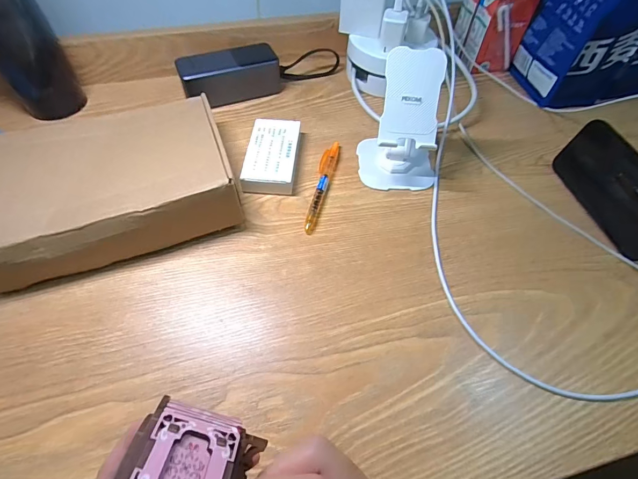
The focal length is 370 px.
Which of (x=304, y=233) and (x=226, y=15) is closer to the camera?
(x=304, y=233)

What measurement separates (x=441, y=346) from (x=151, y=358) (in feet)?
0.79

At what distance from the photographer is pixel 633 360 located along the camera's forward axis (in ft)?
1.03

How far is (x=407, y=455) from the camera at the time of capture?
26.7 centimetres

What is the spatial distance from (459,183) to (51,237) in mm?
414

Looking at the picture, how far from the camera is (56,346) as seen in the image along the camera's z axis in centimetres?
30.4

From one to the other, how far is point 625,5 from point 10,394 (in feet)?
2.35

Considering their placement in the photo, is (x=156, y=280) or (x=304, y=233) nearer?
(x=156, y=280)

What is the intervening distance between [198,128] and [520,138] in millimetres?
402

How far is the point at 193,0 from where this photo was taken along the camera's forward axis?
0.62m

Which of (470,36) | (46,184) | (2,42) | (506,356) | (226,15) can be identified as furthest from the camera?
(226,15)

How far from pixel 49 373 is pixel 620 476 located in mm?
1035

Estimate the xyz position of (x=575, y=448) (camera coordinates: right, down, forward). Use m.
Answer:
(0.191, 0.155, 0.274)

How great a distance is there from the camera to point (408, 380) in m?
0.30

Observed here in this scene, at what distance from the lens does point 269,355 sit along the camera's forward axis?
0.31 m

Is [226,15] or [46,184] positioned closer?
[46,184]

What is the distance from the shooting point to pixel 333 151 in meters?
0.44

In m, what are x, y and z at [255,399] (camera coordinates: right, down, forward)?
(-0.049, 0.124, 0.286)

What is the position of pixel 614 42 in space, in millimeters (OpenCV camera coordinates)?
(367, -245, 459)

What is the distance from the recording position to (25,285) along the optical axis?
325mm

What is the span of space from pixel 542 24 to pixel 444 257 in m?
0.39

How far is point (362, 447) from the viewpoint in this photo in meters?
0.27

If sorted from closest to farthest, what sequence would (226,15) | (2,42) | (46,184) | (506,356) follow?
(506,356) → (46,184) → (2,42) → (226,15)
